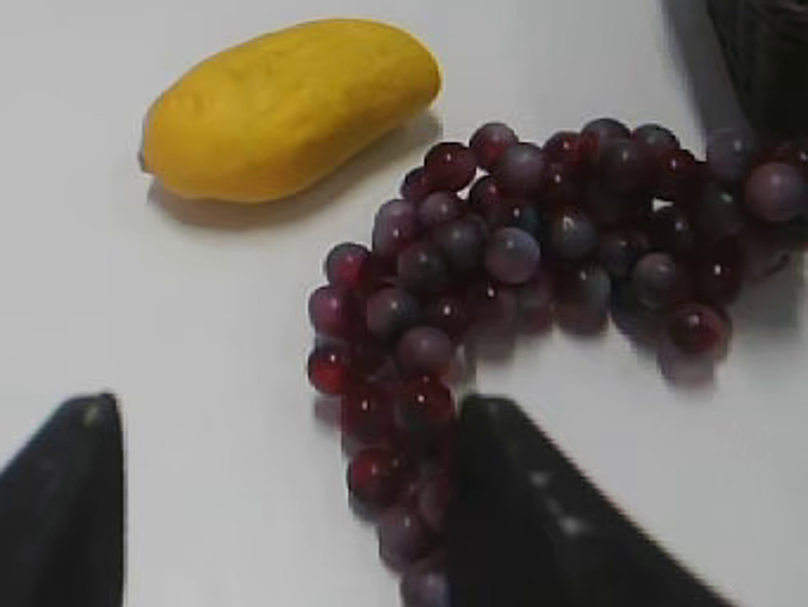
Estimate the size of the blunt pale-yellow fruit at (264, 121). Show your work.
Real span ≈ 12.0 cm
Edges: (143, 170), (431, 54)
Apparent span = sqrt((431 - 143)^2 + (170 - 54)^2) = 310 px
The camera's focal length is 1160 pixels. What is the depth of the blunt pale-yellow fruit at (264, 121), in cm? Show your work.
Depth = focal length * real span / apparent span = 1160 * 12.0 / 310 = 44.9 cm
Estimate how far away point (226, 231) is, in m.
0.44
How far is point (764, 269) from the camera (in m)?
0.40
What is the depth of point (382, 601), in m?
0.35
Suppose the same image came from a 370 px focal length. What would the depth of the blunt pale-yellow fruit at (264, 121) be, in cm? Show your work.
Depth = focal length * real span / apparent span = 370 * 12.0 / 310 = 14.3 cm
